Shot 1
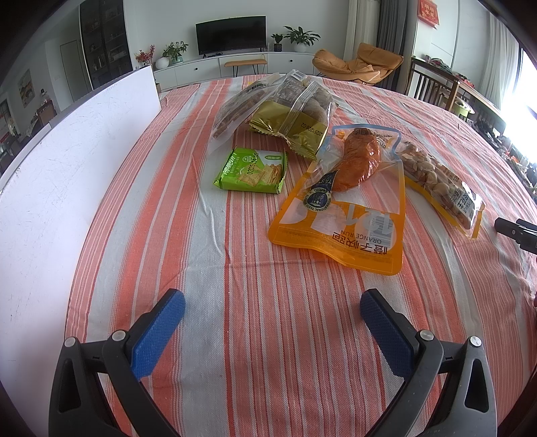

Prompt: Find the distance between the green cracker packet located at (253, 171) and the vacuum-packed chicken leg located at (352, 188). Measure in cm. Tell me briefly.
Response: It comes to 8.5 cm.

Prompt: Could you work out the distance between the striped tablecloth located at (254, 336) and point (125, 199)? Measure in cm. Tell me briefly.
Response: Roughly 17.0 cm in a straight line.

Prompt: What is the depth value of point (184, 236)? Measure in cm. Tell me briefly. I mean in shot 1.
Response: The depth is 13.7 cm.

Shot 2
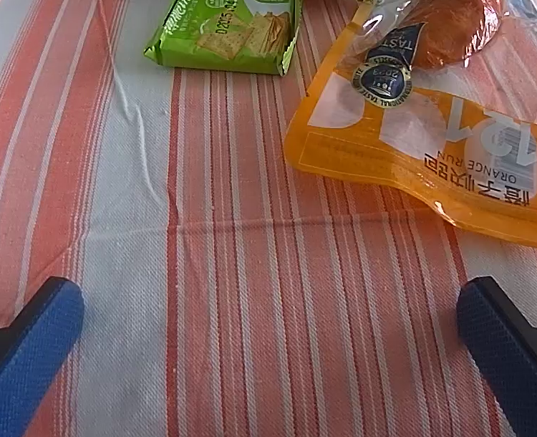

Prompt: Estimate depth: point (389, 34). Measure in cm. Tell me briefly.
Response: Somewhere near 15.2 cm.

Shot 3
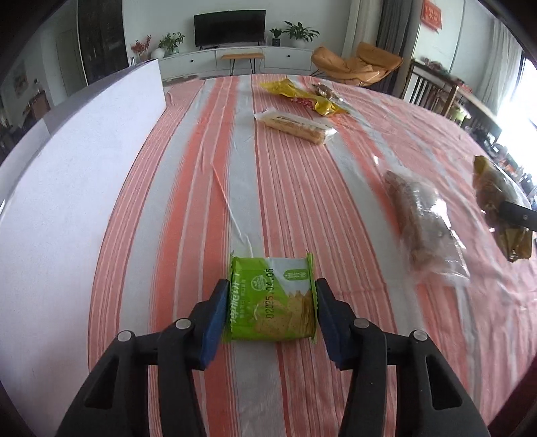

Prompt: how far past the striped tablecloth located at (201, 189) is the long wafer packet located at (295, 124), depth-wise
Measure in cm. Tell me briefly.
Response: by 5.0 cm

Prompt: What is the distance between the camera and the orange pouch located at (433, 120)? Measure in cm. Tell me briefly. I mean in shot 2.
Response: Maybe 13.6 cm.

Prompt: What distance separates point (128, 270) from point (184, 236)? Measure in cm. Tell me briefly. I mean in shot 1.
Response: Just about 5.0 cm.

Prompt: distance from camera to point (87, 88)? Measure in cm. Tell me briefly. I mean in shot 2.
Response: It's about 15.2 cm away.

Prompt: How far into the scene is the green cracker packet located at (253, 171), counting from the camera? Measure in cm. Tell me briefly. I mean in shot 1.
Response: That's 16.3 cm.

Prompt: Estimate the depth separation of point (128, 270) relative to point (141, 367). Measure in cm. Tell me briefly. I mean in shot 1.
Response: By about 6.6 cm.

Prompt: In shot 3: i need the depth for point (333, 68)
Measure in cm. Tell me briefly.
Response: 129.1 cm, roughly.

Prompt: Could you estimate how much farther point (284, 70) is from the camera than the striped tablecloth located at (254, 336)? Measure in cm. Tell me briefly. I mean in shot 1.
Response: It's 187.2 cm deeper.

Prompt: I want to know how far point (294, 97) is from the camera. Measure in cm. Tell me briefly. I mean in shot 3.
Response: Estimated at 28.9 cm.

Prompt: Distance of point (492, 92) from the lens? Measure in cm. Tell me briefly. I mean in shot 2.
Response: The camera is 15.1 cm from point (492, 92).

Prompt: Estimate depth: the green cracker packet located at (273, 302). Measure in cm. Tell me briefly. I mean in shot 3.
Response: I'd say 10.5 cm.

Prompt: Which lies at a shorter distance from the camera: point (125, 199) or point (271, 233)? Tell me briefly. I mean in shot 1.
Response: Point (271, 233), it seems.

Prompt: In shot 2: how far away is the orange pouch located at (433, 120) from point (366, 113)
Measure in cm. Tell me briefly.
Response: It comes to 2.4 cm.

